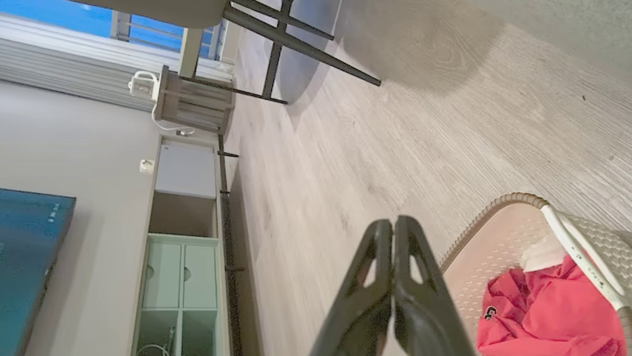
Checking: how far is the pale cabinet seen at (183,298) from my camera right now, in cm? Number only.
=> 184.3
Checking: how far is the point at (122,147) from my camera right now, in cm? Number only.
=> 322.8
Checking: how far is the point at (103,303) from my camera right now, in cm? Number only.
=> 213.6
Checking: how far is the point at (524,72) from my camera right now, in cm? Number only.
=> 59.9
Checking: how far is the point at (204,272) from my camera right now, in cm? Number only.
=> 198.0
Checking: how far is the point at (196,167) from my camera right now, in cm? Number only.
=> 262.8
